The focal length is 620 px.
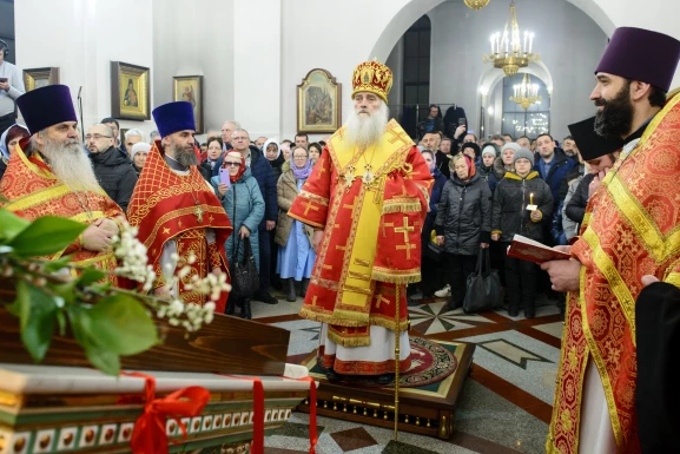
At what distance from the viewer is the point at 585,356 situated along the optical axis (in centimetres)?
217

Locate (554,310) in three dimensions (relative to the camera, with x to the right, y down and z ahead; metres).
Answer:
(2.35, 0.92, 6.83)

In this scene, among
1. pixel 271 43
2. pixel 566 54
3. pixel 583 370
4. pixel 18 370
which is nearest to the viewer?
pixel 18 370

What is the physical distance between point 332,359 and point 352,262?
64 centimetres

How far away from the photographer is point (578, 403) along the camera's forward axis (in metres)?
2.20

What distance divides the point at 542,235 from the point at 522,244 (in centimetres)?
448

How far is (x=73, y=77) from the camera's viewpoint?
945 cm

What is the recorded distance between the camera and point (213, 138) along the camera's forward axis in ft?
24.3

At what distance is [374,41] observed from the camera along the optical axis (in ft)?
36.4

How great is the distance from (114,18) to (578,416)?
374 inches

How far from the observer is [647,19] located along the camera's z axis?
380 inches

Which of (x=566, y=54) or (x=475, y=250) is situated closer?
(x=475, y=250)

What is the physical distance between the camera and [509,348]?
17.5 feet

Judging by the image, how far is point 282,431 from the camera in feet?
12.0

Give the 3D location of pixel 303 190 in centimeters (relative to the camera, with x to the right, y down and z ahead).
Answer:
(-24, -24, 403)

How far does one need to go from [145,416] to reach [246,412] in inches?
13.5

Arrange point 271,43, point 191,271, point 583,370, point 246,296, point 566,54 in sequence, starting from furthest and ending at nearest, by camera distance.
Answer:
point 566,54, point 271,43, point 246,296, point 191,271, point 583,370

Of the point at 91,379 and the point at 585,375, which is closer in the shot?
the point at 91,379

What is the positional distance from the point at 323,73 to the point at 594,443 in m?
9.85

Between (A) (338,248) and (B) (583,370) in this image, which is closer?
(B) (583,370)

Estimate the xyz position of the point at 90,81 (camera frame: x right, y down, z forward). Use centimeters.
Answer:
(-379, -220, 946)

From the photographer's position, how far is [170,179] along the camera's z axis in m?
3.59

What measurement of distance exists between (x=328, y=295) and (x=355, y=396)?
0.62 metres
